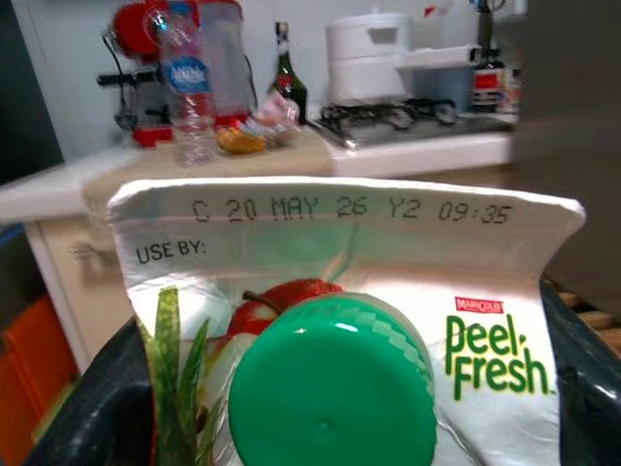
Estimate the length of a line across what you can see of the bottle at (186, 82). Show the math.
Real size ~ 5.5 cm
Edge pixels: (167, 85), (209, 79)
Size in the image = sqrt((209 - 167)**2 + (85 - 79)**2) = 42 px
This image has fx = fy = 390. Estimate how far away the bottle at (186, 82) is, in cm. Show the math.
Depth = focal length * real size / size in the image = 390 * 5.5 / 42 = 51.1 cm
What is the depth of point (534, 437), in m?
0.063
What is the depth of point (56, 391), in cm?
60.5
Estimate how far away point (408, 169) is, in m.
0.540
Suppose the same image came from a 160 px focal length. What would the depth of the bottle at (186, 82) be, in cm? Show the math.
Depth = focal length * real size / size in the image = 160 * 5.5 / 42 = 21.0 cm
